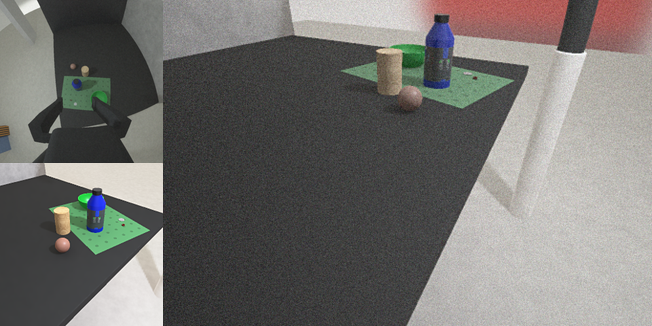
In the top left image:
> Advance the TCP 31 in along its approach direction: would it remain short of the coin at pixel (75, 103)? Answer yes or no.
no
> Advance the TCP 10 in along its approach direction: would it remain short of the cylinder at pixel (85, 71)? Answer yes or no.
yes
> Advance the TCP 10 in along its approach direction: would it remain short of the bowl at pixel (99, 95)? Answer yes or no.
yes
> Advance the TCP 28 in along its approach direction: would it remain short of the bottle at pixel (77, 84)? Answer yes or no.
no
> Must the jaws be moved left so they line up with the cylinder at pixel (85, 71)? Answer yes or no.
no
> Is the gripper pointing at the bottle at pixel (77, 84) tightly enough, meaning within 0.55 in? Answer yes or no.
no
